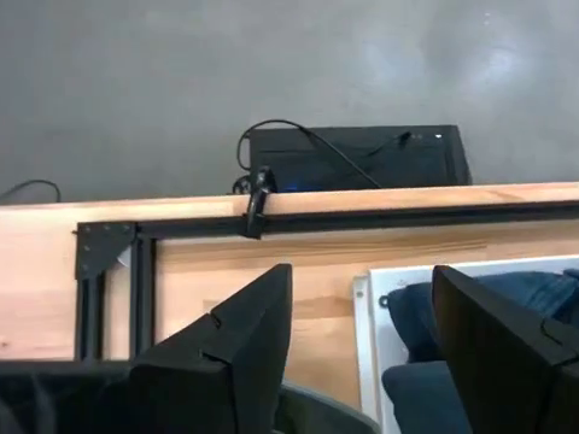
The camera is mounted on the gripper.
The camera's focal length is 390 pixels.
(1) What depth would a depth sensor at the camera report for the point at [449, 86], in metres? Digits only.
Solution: 1.36
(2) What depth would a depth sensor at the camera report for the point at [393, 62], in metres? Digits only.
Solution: 1.39
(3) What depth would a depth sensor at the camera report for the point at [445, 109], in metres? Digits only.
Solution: 1.35
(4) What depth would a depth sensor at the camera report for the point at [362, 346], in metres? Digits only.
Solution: 0.42
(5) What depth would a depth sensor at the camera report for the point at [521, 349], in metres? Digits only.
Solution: 0.06
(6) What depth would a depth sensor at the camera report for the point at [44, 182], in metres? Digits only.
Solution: 1.35
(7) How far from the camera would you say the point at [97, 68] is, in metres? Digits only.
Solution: 1.43
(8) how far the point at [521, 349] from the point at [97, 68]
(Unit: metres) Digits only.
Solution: 1.64
